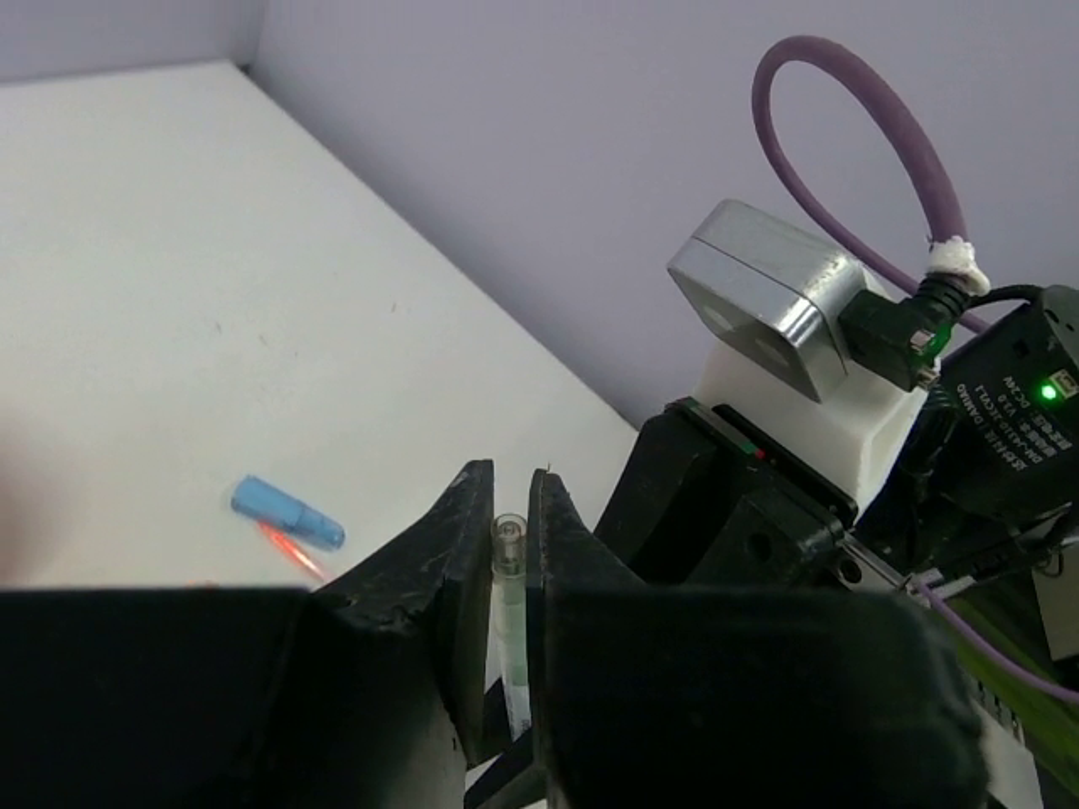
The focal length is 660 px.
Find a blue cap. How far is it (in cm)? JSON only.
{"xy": [260, 501], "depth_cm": 47.3}
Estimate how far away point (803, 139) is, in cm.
59.4
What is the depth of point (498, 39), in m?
0.666
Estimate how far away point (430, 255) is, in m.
0.761
